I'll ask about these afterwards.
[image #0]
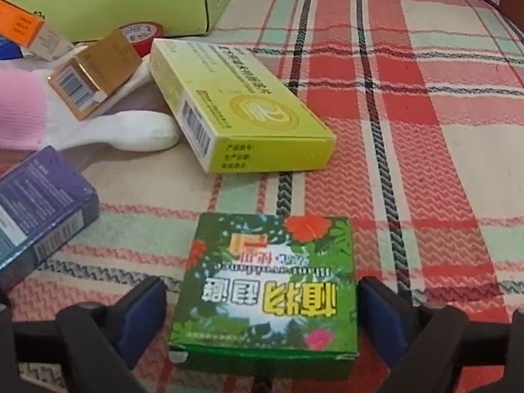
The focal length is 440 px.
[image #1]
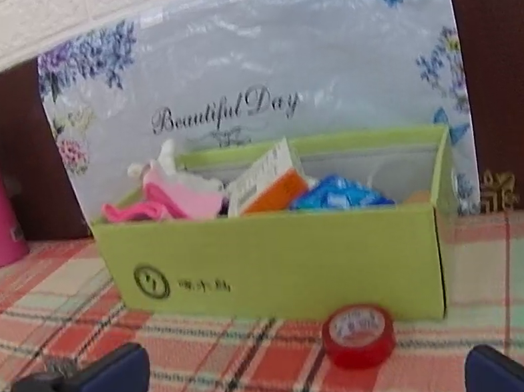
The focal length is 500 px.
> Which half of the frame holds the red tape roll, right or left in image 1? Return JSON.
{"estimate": "right"}
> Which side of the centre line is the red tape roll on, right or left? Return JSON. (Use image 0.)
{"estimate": "left"}
